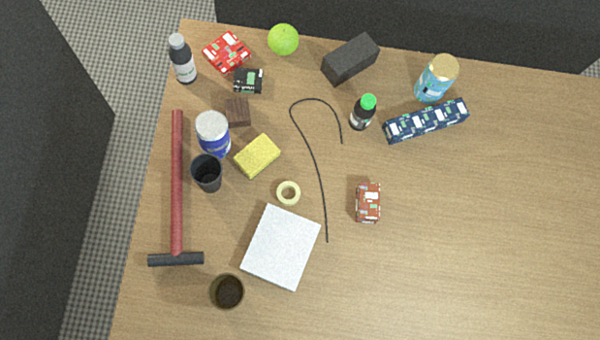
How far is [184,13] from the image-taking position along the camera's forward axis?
198.9 cm

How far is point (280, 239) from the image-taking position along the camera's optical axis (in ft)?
3.312

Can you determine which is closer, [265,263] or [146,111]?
[265,263]

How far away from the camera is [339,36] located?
1.735 m

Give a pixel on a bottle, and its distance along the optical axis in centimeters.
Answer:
(181, 59), 102.5 centimeters

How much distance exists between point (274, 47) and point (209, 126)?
27.4 cm

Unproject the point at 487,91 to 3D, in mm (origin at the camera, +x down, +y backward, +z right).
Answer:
(-183, -1182, 437)

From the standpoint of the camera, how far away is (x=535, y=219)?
109.5 centimetres

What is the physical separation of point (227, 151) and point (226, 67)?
0.648ft

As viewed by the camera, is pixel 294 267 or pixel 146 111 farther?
pixel 146 111

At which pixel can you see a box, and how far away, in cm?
[367,202], 103.0 cm

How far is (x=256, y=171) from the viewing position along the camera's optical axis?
41.18 inches

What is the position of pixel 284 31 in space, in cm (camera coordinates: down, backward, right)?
(-30.8, -111.3, -3.5)

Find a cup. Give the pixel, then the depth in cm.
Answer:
(226, 291), 99.2 cm

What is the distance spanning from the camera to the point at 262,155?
105.5cm

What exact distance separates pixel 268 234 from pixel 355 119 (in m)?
0.310

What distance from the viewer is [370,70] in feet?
3.857

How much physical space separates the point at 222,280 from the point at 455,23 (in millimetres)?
1131

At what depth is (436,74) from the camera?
1.046 metres
